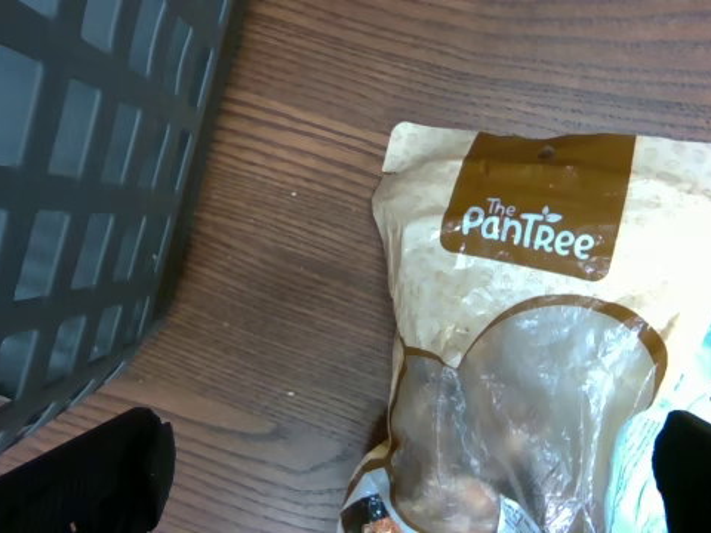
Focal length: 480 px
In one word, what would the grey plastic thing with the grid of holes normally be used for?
Storage

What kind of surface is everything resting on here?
Brown wood-grain surface

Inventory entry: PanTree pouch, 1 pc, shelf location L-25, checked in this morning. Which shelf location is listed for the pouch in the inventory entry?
L-25

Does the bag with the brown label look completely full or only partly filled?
Only partly filled

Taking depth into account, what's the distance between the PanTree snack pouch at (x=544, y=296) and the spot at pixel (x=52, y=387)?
around 0.179m

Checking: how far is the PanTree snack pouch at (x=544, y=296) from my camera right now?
around 0.190m

